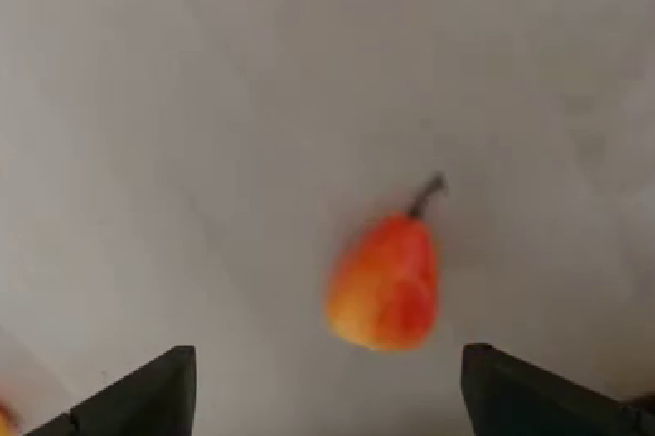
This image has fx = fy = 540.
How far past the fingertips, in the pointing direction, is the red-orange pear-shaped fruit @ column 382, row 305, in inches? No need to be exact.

Approx. 1 inch.

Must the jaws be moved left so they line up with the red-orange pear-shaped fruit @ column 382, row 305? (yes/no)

No

